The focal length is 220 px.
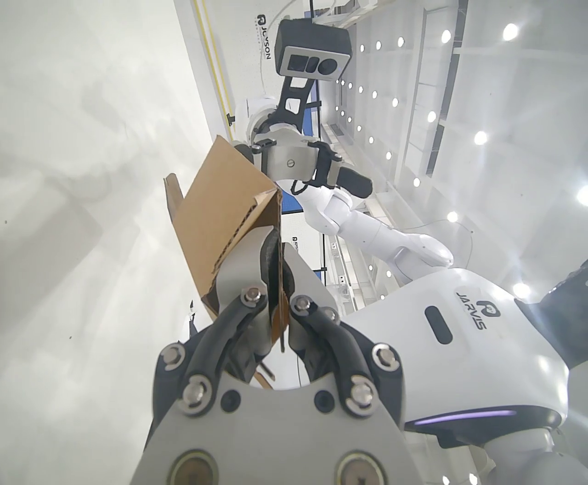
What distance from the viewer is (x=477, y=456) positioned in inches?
121.16

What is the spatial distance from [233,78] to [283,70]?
9.710 ft

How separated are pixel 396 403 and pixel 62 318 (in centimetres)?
26.9

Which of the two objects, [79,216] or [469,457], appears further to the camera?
[469,457]

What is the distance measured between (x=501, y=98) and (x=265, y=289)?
4.779 m

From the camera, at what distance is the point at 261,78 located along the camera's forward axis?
8.025ft

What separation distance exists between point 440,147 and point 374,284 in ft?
10.760

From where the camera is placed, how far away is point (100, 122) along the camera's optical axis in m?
0.250

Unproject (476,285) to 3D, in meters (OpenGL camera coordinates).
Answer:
(0.350, -0.069, -0.375)

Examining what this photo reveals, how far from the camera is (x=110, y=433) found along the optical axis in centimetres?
21.6

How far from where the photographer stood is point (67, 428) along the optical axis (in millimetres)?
173

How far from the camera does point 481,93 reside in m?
3.141

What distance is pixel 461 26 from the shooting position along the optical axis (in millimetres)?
3106

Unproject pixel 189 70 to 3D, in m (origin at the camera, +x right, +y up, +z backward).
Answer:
(-0.216, 0.417, -0.499)

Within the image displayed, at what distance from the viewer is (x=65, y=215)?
0.202 metres

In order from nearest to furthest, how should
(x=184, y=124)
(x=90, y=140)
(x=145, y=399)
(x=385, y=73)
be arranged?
1. (x=90, y=140)
2. (x=145, y=399)
3. (x=184, y=124)
4. (x=385, y=73)

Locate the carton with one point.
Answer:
(224, 207)

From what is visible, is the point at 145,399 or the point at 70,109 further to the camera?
the point at 145,399
